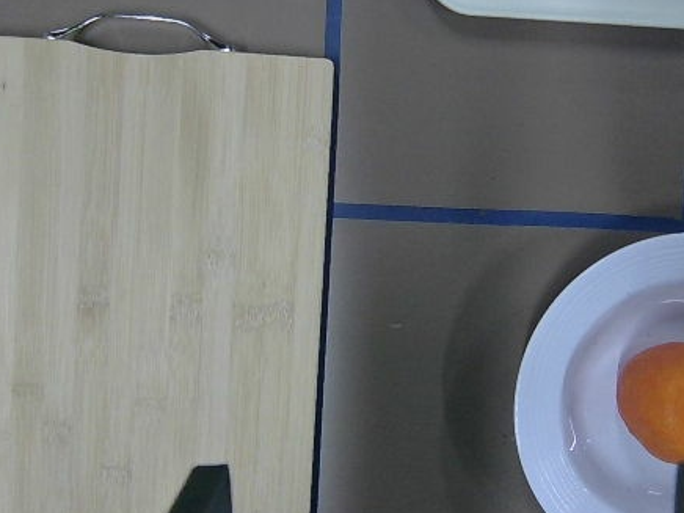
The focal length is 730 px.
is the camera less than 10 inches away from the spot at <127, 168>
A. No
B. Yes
A.
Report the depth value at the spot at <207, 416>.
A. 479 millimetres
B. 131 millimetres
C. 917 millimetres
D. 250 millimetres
A.
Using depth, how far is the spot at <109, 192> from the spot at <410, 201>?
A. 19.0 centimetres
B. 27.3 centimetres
A.
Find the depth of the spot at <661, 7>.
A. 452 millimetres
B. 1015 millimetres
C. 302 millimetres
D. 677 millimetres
A.
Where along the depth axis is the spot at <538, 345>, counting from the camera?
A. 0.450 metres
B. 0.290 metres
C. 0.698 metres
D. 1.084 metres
A.
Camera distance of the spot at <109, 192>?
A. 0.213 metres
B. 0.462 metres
B.
